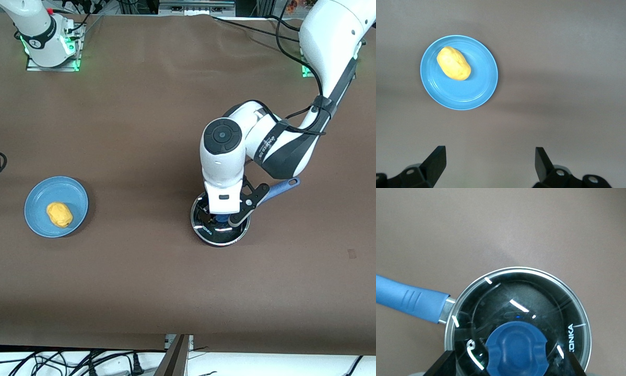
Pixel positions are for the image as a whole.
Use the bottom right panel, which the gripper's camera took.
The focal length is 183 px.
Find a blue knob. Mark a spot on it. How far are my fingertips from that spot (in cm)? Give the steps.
Where the fingertips would meet: pixel (510, 354), depth ≈ 16.4 cm
Blue knob: pixel (516, 353), depth ≈ 17.0 cm
Forward = object depth − fingertip depth = 17.0 − 16.4 = 0.6 cm
Right of the fingertips ≈ 0.5 cm
Down from the fingertips ≈ 0.1 cm
Distance = √(forward² + right² + down²) = √(0.6² + 0.5² + 0.1²) = 0.8 cm
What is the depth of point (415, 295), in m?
0.213
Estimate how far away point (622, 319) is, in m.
0.300
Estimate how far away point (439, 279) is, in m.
0.298
